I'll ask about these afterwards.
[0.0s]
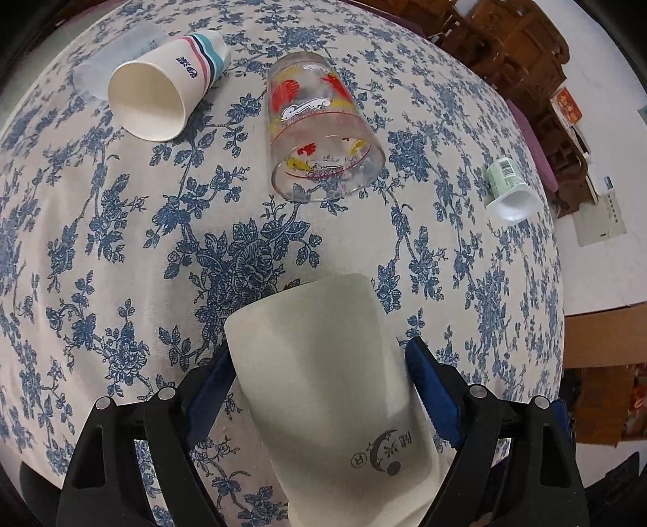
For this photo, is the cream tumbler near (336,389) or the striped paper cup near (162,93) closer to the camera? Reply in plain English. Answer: Pretty sure it's the cream tumbler.
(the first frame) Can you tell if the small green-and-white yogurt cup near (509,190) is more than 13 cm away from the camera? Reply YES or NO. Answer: YES
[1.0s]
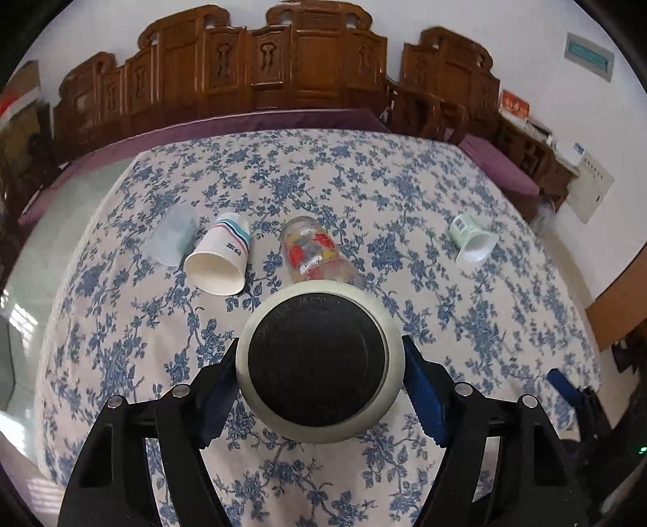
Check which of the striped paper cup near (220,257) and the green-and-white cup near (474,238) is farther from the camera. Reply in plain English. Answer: The green-and-white cup is farther.
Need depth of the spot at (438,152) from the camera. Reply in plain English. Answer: Its depth is about 59.8 cm.
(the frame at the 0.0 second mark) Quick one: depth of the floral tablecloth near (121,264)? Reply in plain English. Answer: 11.3 cm, roughly.
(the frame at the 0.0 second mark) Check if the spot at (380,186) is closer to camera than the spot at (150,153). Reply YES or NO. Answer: NO
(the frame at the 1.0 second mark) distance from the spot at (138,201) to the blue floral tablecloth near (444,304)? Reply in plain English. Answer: My estimate is 56.4 cm.
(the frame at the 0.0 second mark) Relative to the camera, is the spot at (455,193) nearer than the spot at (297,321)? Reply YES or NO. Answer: NO
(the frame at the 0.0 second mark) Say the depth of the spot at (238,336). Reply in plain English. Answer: 8.8 cm, roughly.
